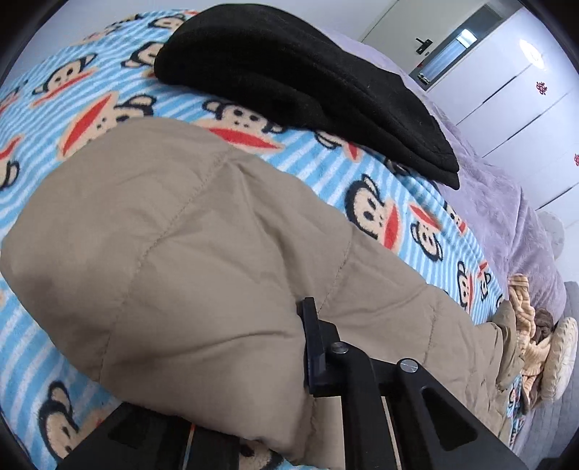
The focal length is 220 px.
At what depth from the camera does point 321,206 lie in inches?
4.65

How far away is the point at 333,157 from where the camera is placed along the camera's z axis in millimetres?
152

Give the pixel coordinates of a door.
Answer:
[423,39]

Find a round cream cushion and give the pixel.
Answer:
(558, 357)

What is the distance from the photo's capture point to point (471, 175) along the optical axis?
442mm

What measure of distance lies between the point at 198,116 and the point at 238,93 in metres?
0.037

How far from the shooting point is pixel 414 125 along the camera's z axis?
21.1cm

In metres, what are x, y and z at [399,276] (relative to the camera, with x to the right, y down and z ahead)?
(0.070, 0.018, 0.131)

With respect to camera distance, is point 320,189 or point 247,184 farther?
point 320,189

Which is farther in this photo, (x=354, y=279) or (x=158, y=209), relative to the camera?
(x=354, y=279)

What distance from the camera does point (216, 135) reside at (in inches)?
4.16

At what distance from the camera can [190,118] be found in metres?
0.108

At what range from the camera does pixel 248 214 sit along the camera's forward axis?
95 mm

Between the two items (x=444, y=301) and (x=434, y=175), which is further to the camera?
(x=434, y=175)

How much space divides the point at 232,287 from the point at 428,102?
99.8 cm

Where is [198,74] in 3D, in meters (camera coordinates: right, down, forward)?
(-0.064, -0.119, 0.110)

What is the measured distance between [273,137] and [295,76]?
5.6 centimetres

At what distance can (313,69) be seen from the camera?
124 millimetres
